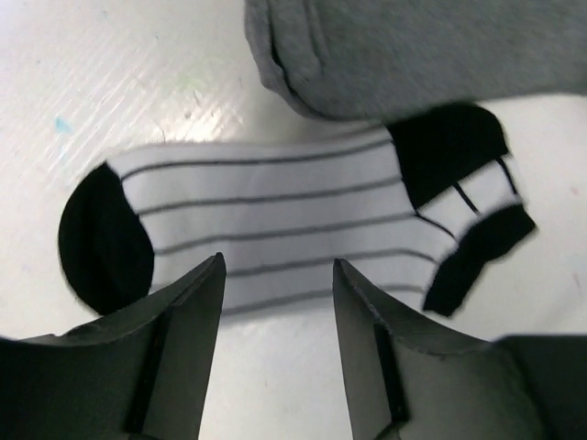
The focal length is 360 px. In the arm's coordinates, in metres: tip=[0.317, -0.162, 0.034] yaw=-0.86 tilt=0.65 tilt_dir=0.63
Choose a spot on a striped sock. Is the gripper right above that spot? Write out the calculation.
Striped sock: at (415, 199)
Going straight down, the gripper lands at: (277, 248)
Gap right in the picture ≈ 0.065 m
Gap up in the picture ≈ 0.023 m
Picture right, in the arm's axes = (cos(yaw), sin(yaw)) = (cos(-0.86), sin(-0.86)) = (0.652, -0.758)
Picture up, in the arm's axes = (-sin(yaw), cos(yaw)) = (0.758, 0.652)
Move = gap right · picture right + gap up · picture up = 0.065 · (0.652, -0.758) + 0.023 · (0.758, 0.652) = (0.060, -0.034) m
New position = tip + move = (0.317, -0.162) + (0.060, -0.034) = (0.377, -0.196) m
Distance to move = √(0.060² + (-0.034)²) = 0.069 m
Lined up (within 0.02 m)? 0.069 ≥ 0.02, so no
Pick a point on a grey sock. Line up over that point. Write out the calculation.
Grey sock: at (388, 60)
Going straight down, the gripper lands at: (277, 248)
Gap right in the picture ≈ 0.044 m
Gap up in the picture ≈ 0.081 m
Picture right, in the arm's axes = (cos(yaw), sin(yaw)) = (cos(-0.86), sin(-0.86)) = (0.652, -0.758)
Picture up, in the arm's axes = (-sin(yaw), cos(yaw)) = (0.758, 0.652)
Move = gap right · picture right + gap up · picture up = 0.044 · (0.652, -0.758) + 0.081 · (0.758, 0.652) = (0.090, 0.019) m
New position = tip + move = (0.317, -0.162) + (0.090, 0.019) = (0.407, -0.143) m
Distance to move = √(0.090² + 0.019²) = 0.092 m
Lined up to begin with (within 0.02 m)? 0.092 ≥ 0.02, so no
